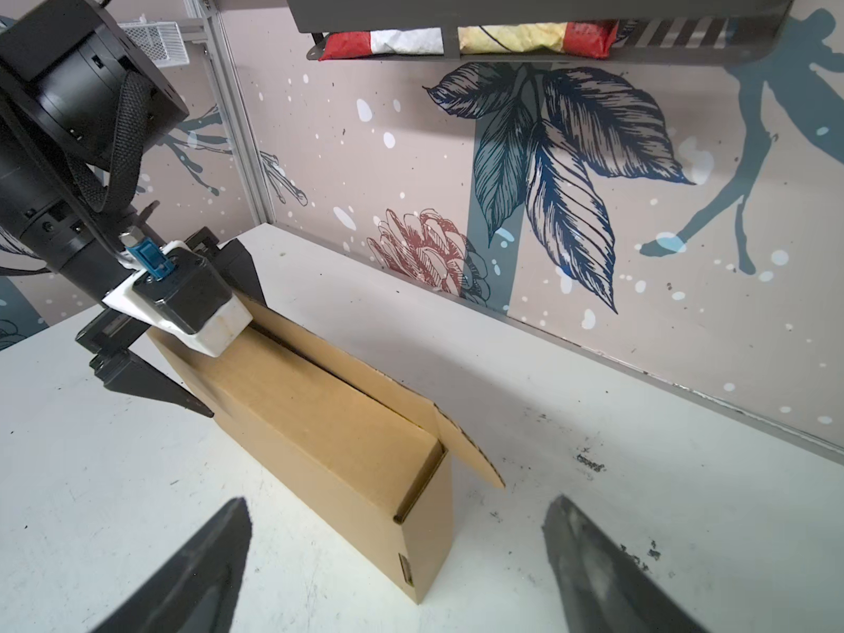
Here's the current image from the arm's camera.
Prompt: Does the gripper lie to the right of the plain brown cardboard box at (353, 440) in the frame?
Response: Yes

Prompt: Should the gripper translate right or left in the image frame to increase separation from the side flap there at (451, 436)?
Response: Left

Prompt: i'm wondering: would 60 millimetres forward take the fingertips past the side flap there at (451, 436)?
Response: No

